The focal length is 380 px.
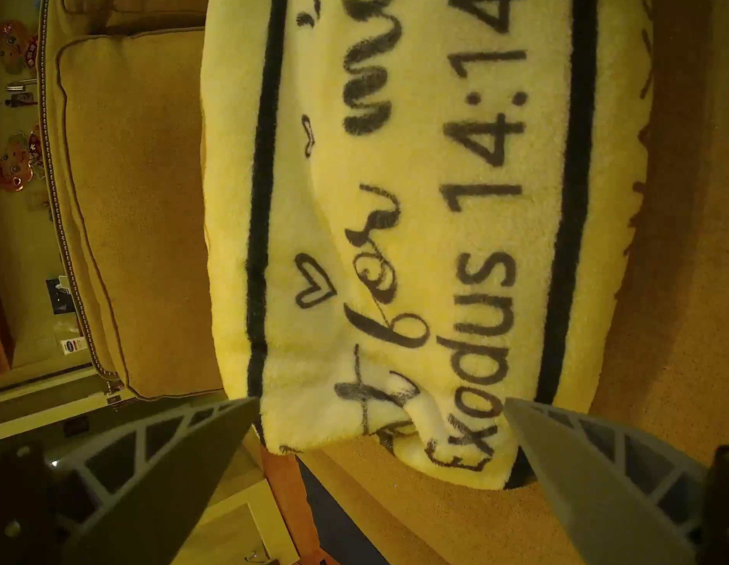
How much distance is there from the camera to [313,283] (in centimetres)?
21.8

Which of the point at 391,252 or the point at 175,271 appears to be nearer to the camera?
the point at 391,252

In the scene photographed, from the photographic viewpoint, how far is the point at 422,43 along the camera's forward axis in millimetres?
146

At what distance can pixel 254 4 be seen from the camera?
20.6cm

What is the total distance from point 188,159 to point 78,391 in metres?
1.992

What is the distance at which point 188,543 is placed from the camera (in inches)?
106.14

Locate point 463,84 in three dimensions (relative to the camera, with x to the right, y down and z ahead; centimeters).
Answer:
(3.8, -7.8, 14.3)

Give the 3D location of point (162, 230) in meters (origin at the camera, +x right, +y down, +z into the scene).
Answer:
(-0.314, -0.082, 0.570)

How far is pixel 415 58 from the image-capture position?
0.489 feet

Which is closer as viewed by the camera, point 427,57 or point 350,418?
point 427,57

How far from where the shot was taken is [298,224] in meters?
0.214

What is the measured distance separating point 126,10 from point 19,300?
6.280 ft

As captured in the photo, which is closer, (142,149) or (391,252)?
(391,252)

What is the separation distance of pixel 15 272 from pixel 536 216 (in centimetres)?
237.8

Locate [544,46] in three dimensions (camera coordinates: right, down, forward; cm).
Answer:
(6.6, -8.8, 12.9)

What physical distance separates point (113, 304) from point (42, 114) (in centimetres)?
42.3

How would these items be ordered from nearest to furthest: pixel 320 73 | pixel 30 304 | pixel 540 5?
1. pixel 540 5
2. pixel 320 73
3. pixel 30 304

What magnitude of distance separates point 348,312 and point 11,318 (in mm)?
2339

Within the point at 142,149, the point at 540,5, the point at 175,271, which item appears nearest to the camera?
the point at 540,5

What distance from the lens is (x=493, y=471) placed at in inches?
7.15

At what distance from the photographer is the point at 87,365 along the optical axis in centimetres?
196.5

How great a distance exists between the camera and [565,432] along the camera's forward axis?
0.077 metres

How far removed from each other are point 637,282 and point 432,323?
4.07 inches
